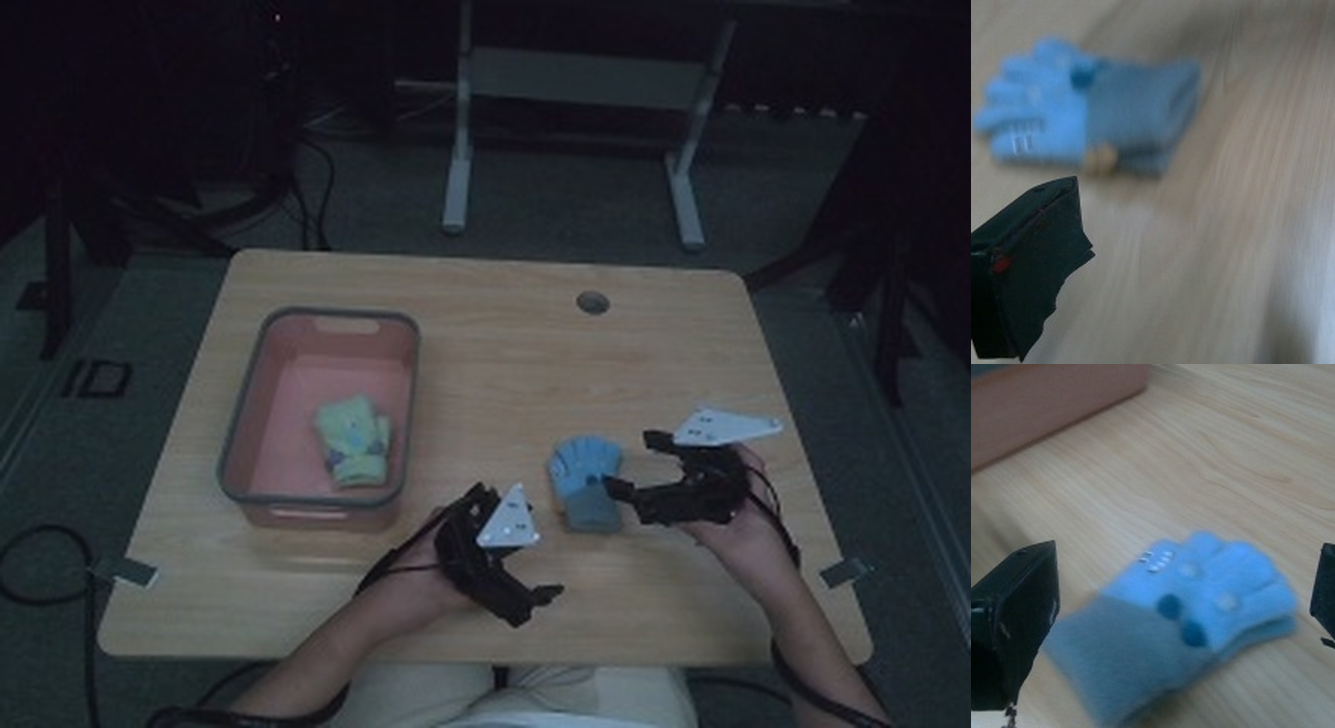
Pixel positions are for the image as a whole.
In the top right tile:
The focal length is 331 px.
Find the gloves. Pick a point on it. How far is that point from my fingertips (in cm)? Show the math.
Where the fingertips would meet: at (1226, 204), depth ≈ 11.4 cm
Gloves: at (1082, 114), depth ≈ 18.3 cm
Ahead = object depth - fingertip depth = 18.3 - 11.4 = 6.9 cm
Right of the fingertips ≈ -7.4 cm
Down from the fingertips ≈ -4.5 cm
Distance = √(ahead² + right² + down²) = √(6.9² + (-7.4)² + (-4.5)²) = 11.1 cm
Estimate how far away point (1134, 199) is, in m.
0.166
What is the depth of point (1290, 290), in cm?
13.8
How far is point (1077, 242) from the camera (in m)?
0.091
